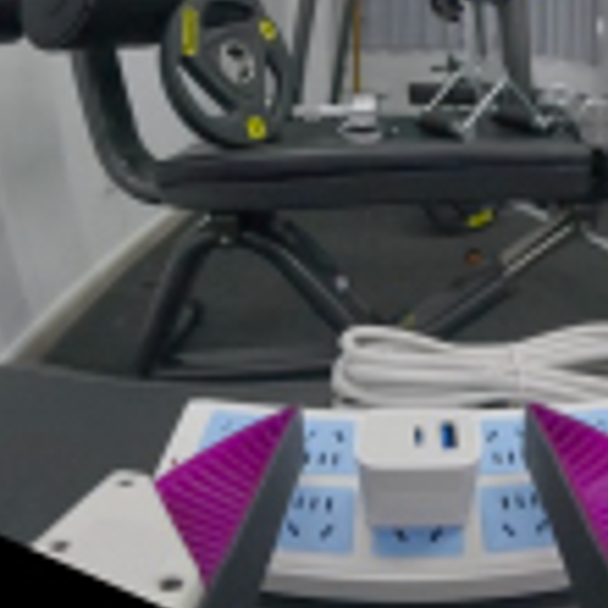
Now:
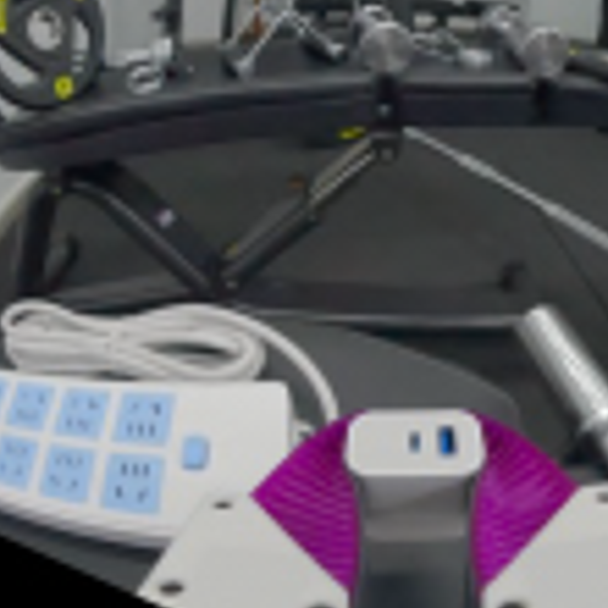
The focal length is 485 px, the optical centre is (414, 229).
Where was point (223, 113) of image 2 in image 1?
[453, 172]
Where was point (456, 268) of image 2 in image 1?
hidden
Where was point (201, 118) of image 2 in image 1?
[429, 175]
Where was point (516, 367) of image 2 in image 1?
out of view
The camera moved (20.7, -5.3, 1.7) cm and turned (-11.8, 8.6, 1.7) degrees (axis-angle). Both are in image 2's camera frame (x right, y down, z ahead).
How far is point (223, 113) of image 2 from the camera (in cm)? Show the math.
Match in image 1: (453, 172)
Lens distortion: too large to triangulate
Estimated depth ≈ 59.9 cm
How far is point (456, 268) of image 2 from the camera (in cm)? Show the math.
Match in image 1: hidden, so can't triangulate
Estimated depth ≈ 132.8 cm
